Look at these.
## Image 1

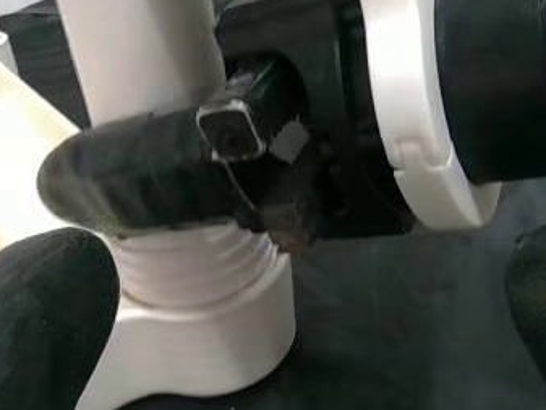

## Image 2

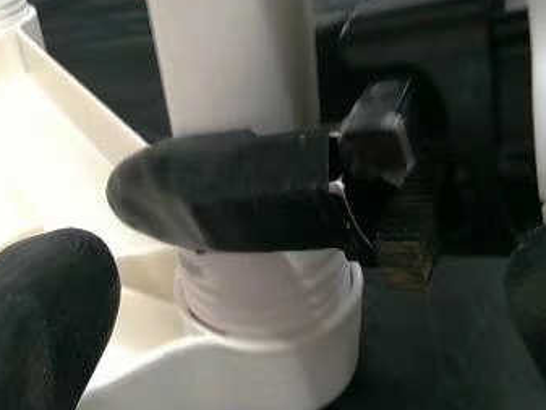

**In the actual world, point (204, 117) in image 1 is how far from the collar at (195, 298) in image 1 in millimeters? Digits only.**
96

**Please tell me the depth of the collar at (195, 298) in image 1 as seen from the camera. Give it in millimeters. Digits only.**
196

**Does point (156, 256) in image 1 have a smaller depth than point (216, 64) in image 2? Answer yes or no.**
no

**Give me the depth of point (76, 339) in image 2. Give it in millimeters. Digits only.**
83

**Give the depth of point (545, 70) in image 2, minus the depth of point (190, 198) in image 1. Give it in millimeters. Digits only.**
-24

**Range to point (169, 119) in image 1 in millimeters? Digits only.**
130

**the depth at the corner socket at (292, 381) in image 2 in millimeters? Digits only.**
180

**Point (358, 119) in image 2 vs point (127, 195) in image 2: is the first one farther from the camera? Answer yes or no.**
no

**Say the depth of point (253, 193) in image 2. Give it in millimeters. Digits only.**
113

